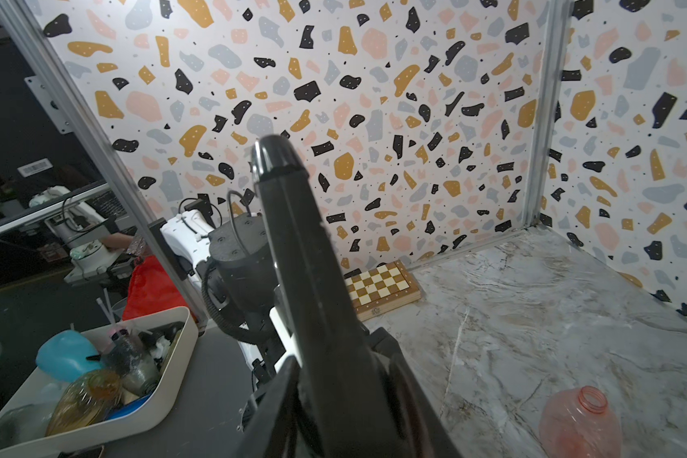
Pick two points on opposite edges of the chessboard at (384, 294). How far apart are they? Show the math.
True size: about 11.7 cm
Edges: (375, 268), (391, 310)
Size in pixels = sqrt((391 - 375)^2 + (310 - 268)^2) = 45 px
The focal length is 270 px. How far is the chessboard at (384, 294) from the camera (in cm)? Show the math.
Distance from the camera = focal length * true size / size in pixels = 270 * 11.7 / 45 = 70.2 cm
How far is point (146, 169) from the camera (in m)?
0.608
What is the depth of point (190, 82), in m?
0.563
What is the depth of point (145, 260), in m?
0.750
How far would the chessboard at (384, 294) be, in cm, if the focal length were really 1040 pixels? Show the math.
Distance from the camera = focal length * true size / size in pixels = 1040 * 11.7 / 45 = 270.4 cm
